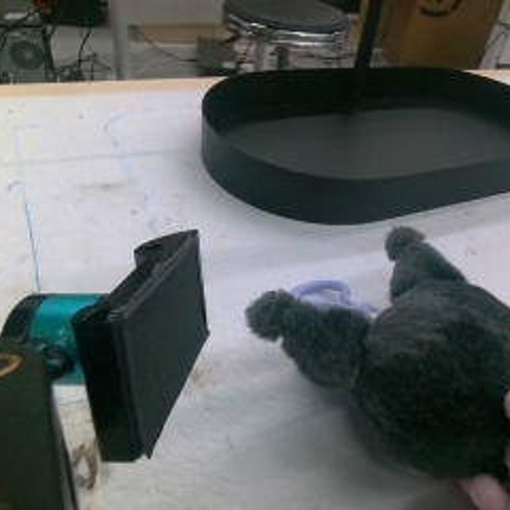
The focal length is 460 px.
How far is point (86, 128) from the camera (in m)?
0.30
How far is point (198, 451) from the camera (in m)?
0.15
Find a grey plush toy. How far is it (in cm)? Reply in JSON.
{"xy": [434, 366], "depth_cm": 13.3}
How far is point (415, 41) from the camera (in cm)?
229.9
